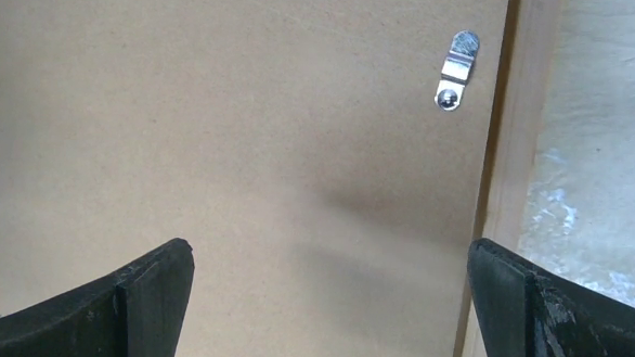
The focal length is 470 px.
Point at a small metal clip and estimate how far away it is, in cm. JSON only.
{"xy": [465, 46], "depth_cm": 20.1}
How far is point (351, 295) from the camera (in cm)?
25.2
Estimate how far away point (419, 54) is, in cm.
20.8
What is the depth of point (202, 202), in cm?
25.7
